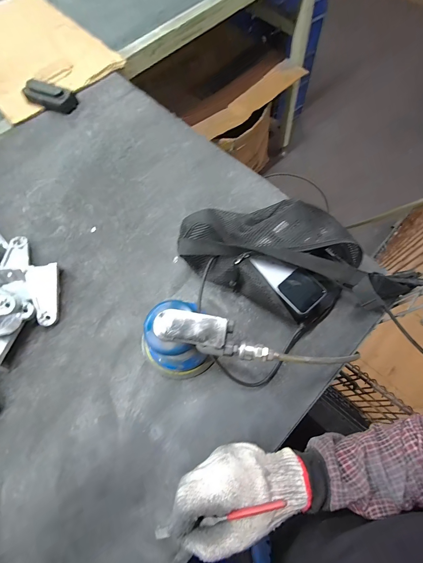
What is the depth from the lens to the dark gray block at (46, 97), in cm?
54.3
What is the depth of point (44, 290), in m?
0.395
